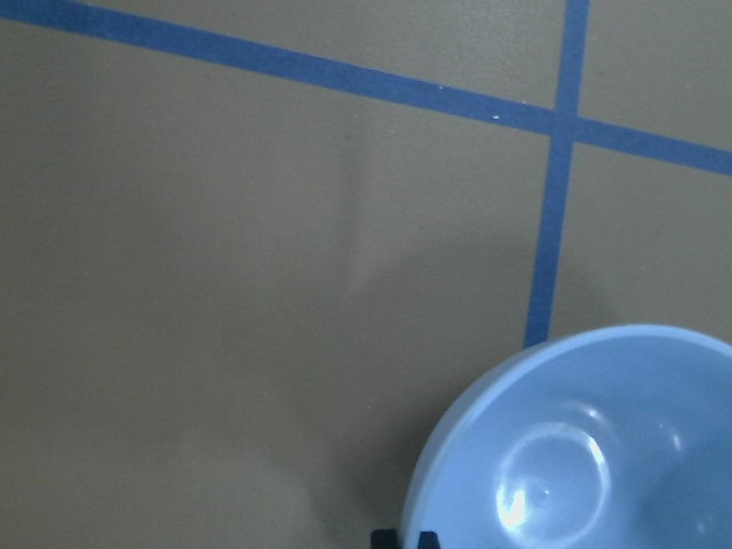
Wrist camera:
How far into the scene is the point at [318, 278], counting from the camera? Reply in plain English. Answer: Looking through the camera, the point at [318, 278] is about 18.7 centimetres away.
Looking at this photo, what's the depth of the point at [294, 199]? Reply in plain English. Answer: Relative to the camera, the point at [294, 199] sits at a depth of 18.5 centimetres.
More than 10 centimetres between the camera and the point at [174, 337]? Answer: Yes.
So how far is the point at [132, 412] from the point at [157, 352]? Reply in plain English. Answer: The Euclidean distance from the point at [132, 412] to the point at [157, 352] measures 2.1 centimetres.
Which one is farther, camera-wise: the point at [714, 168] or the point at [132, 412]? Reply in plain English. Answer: Between the point at [714, 168] and the point at [132, 412], the object deeper in the scene is the point at [714, 168].
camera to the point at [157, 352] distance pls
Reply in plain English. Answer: Along the camera's viewing axis, the point at [157, 352] is 17.6 centimetres out.
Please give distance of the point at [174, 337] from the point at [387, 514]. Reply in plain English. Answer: A straight line from the point at [174, 337] to the point at [387, 514] would be 9.8 centimetres long.
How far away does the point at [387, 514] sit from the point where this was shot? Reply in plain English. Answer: The range from the camera to the point at [387, 514] is 19.3 centimetres.
